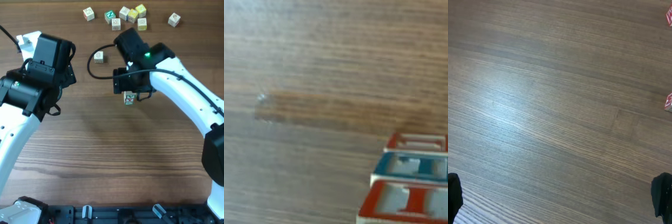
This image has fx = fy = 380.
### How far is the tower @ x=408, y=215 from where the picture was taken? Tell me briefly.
Around 10.7 centimeters.

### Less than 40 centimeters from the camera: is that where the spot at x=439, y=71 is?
Yes

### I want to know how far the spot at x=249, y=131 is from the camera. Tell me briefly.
Around 21.3 centimeters.

